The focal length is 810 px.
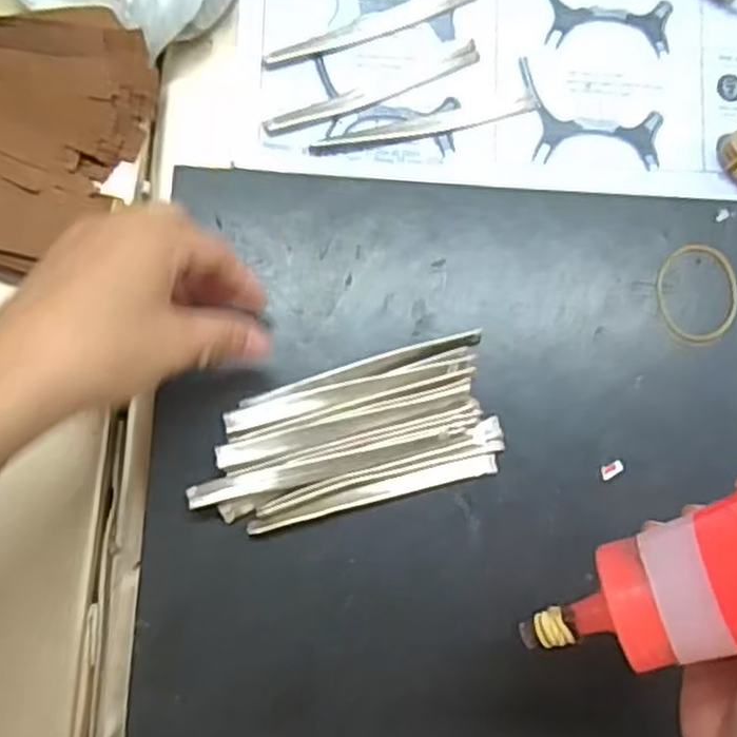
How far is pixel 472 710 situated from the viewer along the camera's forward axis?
370 millimetres

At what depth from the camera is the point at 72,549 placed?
1.289 feet

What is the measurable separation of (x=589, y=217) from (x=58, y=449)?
291mm

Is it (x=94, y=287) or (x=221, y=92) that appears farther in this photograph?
(x=221, y=92)

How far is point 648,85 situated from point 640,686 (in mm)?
318

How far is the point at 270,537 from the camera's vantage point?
37.7cm

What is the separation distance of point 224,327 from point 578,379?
17.6 cm

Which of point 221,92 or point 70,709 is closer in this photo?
point 70,709

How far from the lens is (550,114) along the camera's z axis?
1.493 ft

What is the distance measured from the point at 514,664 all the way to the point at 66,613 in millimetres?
218

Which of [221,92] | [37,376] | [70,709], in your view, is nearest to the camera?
[37,376]

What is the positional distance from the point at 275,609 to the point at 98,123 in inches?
10.02

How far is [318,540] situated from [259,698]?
3.07 inches

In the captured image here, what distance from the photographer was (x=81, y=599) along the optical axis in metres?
0.389

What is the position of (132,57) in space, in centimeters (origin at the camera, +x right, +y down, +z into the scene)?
(-11.5, -14.9, 42.4)

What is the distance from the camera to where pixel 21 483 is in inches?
15.56

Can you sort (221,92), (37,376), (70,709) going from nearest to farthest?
(37,376) < (70,709) < (221,92)

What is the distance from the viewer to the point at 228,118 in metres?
0.443

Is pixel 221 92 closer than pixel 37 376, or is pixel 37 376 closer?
pixel 37 376

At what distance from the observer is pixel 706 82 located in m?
0.462

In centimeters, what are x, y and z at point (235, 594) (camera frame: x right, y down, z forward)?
(-6.2, 10.8, 37.3)

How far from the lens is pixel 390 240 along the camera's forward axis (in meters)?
0.416

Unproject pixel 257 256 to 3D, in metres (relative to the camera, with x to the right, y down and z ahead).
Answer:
(-0.053, -0.051, 0.407)
